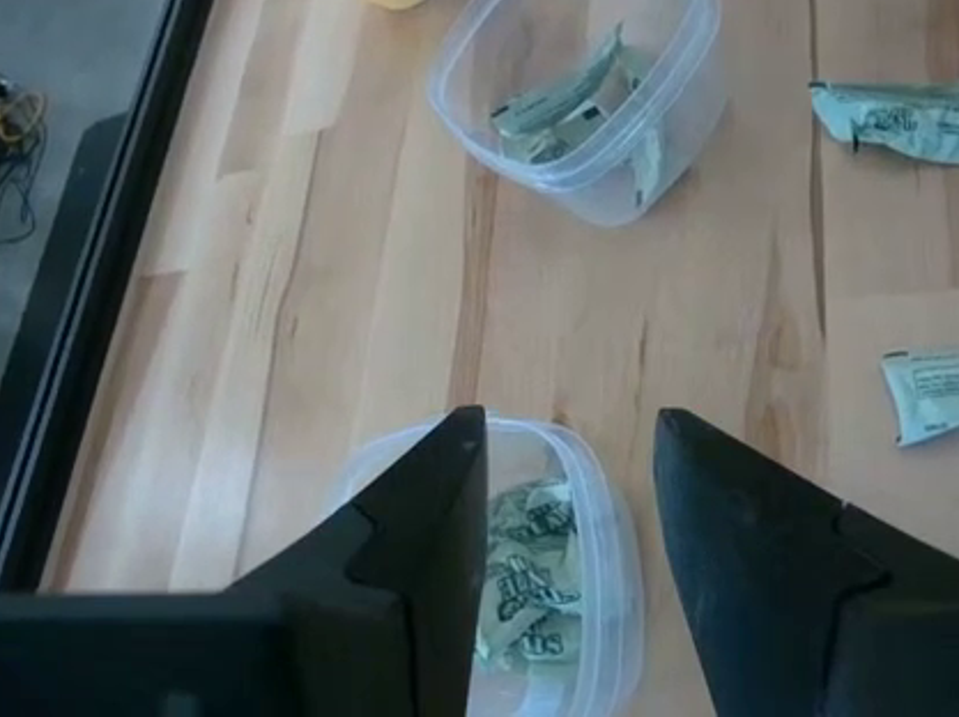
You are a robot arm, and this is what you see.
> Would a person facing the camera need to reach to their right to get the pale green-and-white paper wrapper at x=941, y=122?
no
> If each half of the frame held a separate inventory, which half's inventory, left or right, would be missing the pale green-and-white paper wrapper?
left
